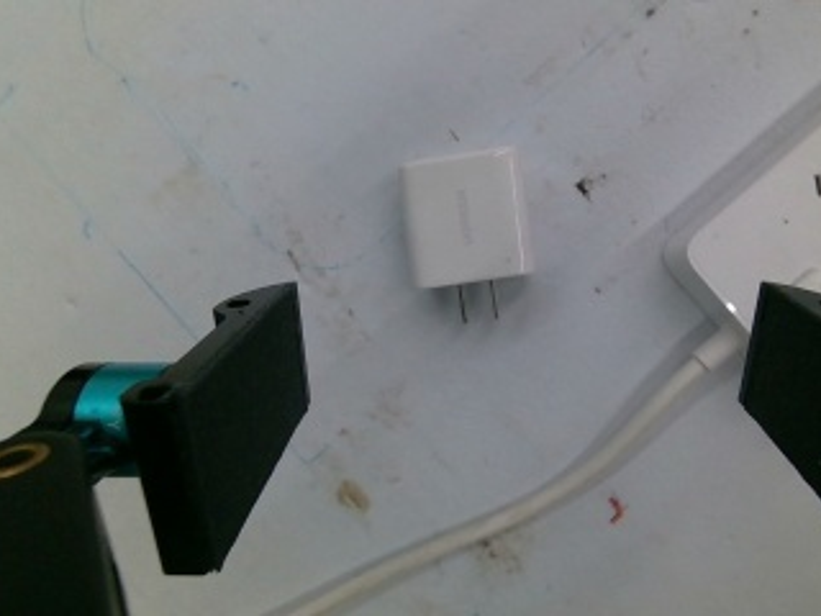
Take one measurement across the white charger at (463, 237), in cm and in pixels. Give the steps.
Actual size: about 4.4 cm
Opposite edges: (410, 246), (526, 228)
Size in the image = sqrt((526 - 410)^2 + (246 - 228)^2) = 117 px
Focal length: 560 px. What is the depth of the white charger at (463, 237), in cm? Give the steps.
Distance = focal length * actual size / size in the image = 560 * 4.4 / 117 = 21.1 cm
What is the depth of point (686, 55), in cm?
22.7
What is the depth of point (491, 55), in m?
0.232
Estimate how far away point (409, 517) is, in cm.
24.0
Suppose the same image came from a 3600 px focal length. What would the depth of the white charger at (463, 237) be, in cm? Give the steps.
Distance = focal length * actual size / size in the image = 3600 * 4.4 / 117 = 135.4 cm
